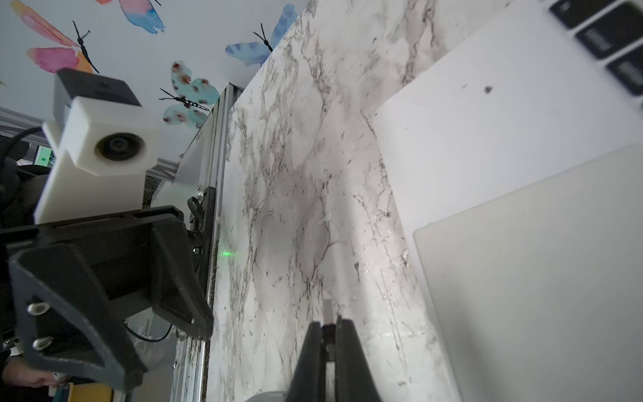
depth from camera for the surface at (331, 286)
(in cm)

roughly 16.8cm

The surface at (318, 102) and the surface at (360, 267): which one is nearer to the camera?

the surface at (360, 267)

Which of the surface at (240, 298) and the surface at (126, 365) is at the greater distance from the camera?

the surface at (240, 298)

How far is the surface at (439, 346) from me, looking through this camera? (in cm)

roughly 11.2cm

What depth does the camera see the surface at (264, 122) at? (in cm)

roughly 31.6cm

